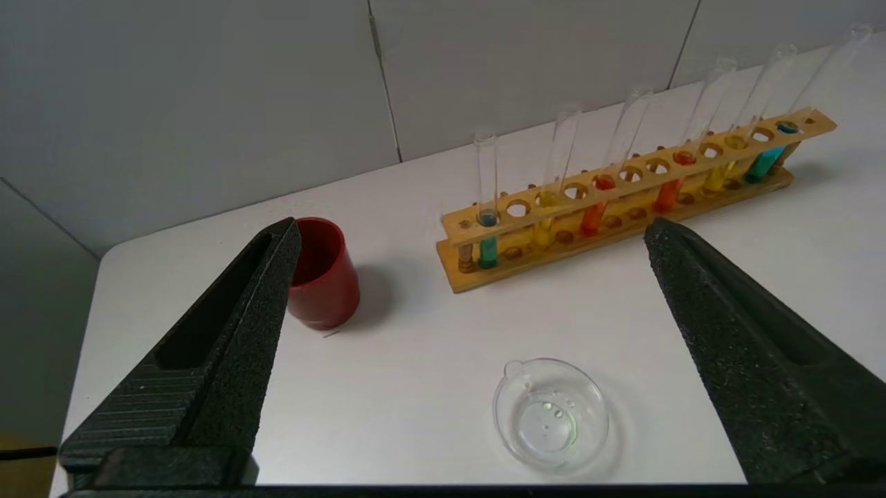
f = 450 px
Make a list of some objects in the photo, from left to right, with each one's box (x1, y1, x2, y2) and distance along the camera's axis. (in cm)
red cup: [288, 217, 360, 331]; 40.4 cm
wooden test tube rack: [437, 111, 836, 293]; 42.3 cm
clear glass beaker: [494, 358, 609, 475]; 38.4 cm
glass test tube: [532, 103, 581, 250]; 33.8 cm
glass test tube: [580, 85, 653, 237]; 35.1 cm

